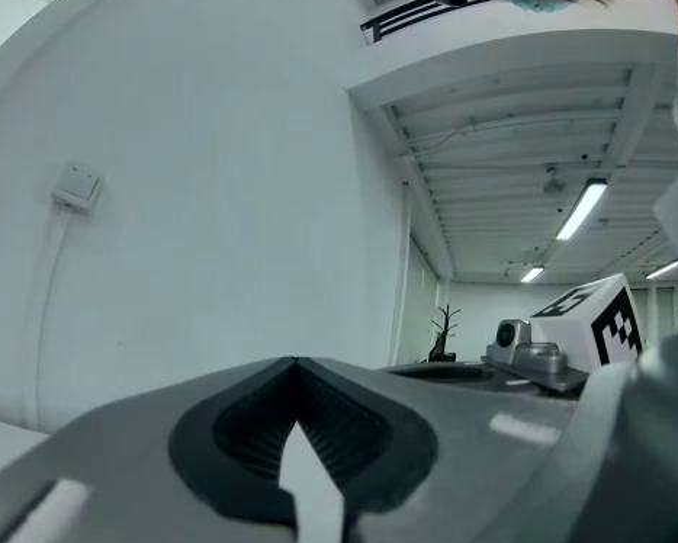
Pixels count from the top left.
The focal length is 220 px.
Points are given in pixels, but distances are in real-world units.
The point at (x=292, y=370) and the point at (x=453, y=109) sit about 194 cm from each other.
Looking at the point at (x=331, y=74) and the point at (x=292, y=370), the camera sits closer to the point at (x=292, y=370).
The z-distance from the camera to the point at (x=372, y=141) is 135 cm.
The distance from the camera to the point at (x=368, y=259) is 127 cm.
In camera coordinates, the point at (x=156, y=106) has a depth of 31 cm.
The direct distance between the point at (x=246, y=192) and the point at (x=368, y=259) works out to 85 cm.
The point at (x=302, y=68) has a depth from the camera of 73 cm.
